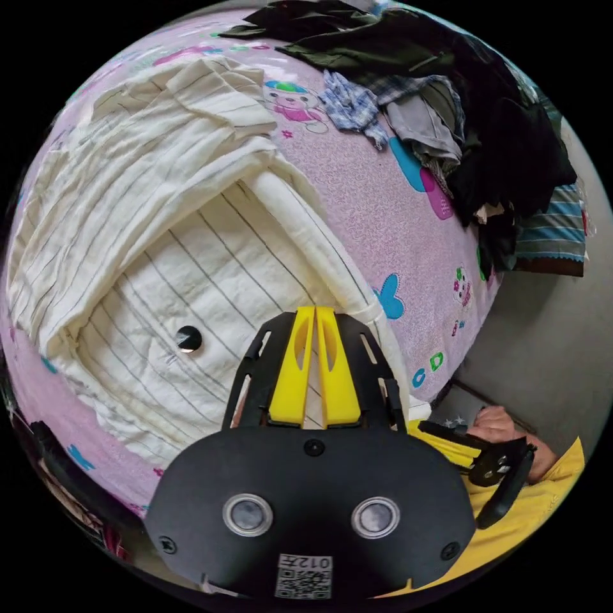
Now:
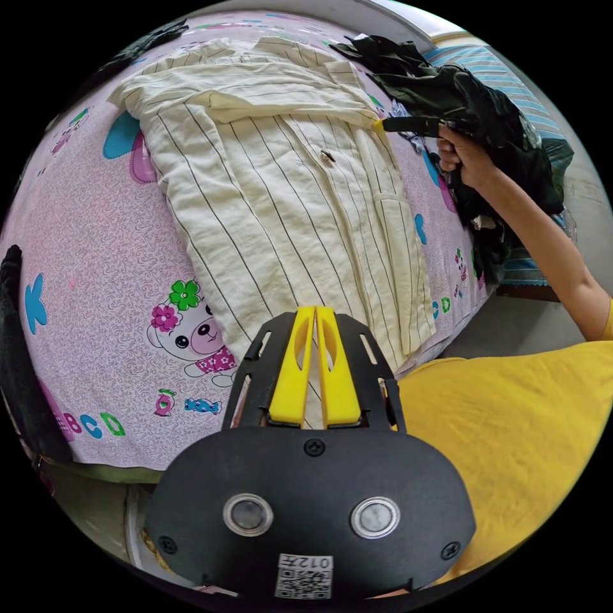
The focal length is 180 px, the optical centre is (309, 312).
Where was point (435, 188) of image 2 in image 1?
[417, 199]
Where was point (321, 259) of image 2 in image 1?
hidden
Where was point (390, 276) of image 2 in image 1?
hidden
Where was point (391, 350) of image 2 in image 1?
hidden
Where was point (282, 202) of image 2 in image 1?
[179, 415]
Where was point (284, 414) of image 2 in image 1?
on the gripper
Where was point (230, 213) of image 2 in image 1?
[153, 446]
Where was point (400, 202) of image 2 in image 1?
hidden
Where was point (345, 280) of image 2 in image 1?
hidden
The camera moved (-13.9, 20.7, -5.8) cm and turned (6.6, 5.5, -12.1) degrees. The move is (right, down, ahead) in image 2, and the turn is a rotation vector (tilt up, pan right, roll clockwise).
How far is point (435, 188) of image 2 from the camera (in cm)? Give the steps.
Match in image 1: (417, 199)
Lens distortion: too large to triangulate
Depth by eye: about 34.3 cm
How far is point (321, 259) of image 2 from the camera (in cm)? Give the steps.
Match in image 1: hidden, so can't triangulate
Depth by eye: about 19.6 cm
